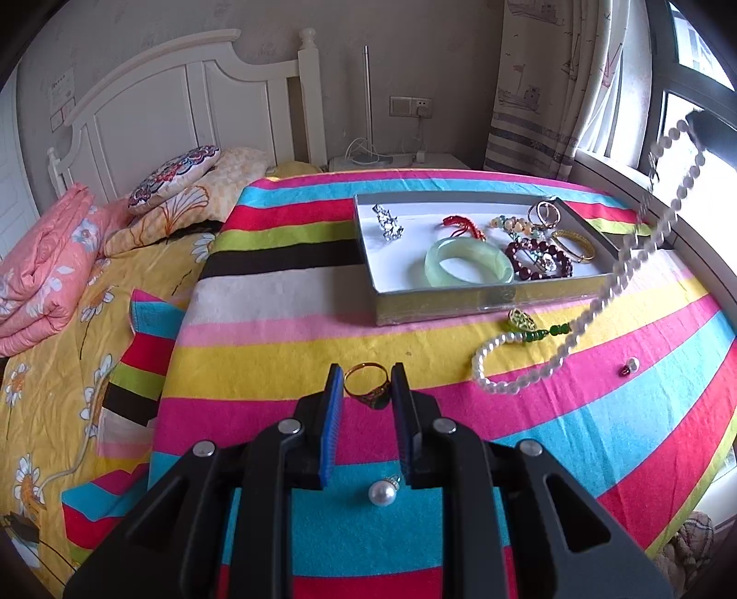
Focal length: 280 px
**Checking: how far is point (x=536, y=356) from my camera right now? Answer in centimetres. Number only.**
18.0

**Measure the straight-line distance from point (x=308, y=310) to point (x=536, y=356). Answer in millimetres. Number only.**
179

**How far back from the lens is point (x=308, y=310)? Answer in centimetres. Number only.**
22.2

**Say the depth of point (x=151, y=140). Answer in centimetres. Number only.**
79.8

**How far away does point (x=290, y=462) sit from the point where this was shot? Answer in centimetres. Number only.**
7.0

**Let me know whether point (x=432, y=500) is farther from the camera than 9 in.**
Nope.

